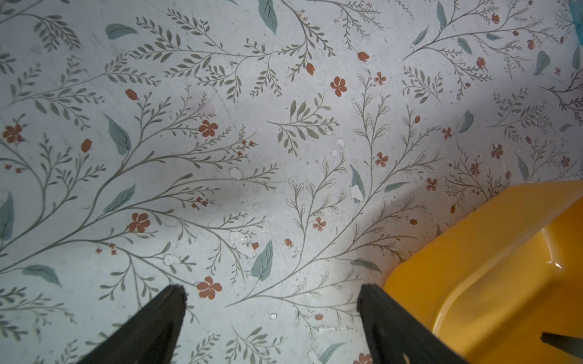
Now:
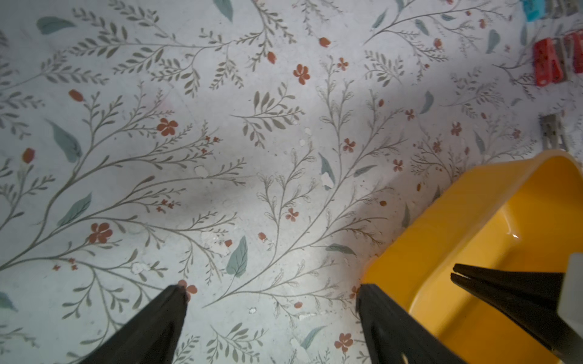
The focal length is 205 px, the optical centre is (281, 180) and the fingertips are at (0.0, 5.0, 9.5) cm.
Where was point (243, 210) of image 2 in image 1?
[272, 215]
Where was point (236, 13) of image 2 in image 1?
[280, 26]
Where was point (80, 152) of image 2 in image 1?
[129, 146]
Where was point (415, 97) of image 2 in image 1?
[453, 116]
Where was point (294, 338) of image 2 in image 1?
[312, 350]
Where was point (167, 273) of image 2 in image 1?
[196, 268]
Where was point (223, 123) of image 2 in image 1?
[260, 128]
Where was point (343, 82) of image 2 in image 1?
[379, 96]
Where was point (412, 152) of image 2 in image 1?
[447, 172]
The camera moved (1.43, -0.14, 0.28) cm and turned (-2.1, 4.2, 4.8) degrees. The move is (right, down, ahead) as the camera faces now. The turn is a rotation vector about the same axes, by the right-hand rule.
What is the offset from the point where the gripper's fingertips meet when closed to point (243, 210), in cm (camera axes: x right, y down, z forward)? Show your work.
Match in image 1: (272, 215)
Lens distortion: small
With the camera's turn undone = (272, 215) rotated by (2.1, -4.2, -4.8) degrees = (260, 209)
Shift in x = 260 - 243 = 17 px
Pixels from centre = 260 - 281 = -21 px
Depth = (focal length * move right - pixels from centre * move ahead) / shift = (205 * 1.43 - (-21) * 0.28) / 17 = (293.15 - (-5.88)) / 17 = 299.03 / 17 = 17.6 cm
Right of the camera = (x - centre x) * depth / focal length = (243 - 281) * 17.6 / 205 = -3.3 cm
Down from the camera = (y - centre y) * depth / focal length = (210 - 180) * 17.6 / 205 = 2.6 cm
Offset = (right, down, depth) - fingertips = (-3.3, 2.6, 17.6) - (0.0, 5.0, 9.5) = (-3.3, -2.4, 8.1) cm
If I closed now, would that point be between the fingertips? no
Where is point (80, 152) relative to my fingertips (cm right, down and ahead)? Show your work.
Match in image 1: (129, 146)
Lens distortion: small, but non-square pixels can throw off triangulation
Depth by eye: about 15.5 cm
Right of the camera: about -15.3 cm
Down from the camera: about -2.0 cm
Offset = (right, down, depth) - fingertips = (-15.3, -2.0, 15.5) - (0.0, 5.0, 9.5) = (-15.3, -7.0, 6.0) cm
If I closed now, would that point be between the fingertips? no
